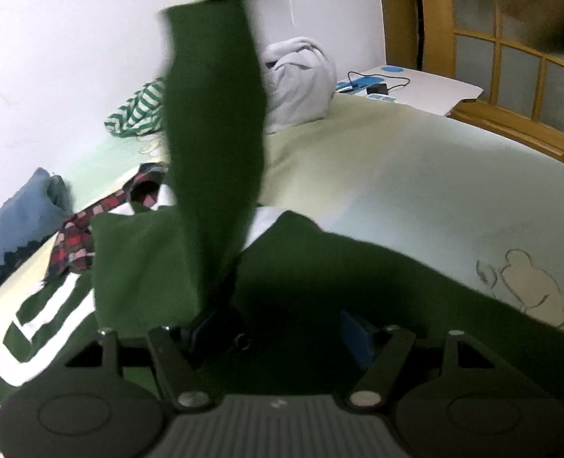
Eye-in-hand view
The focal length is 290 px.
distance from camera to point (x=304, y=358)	0.136 m
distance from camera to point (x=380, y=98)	0.659 m
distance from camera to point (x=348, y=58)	0.929 m
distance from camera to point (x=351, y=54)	0.928 m
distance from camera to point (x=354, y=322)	0.112 m
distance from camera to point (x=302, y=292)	0.160 m
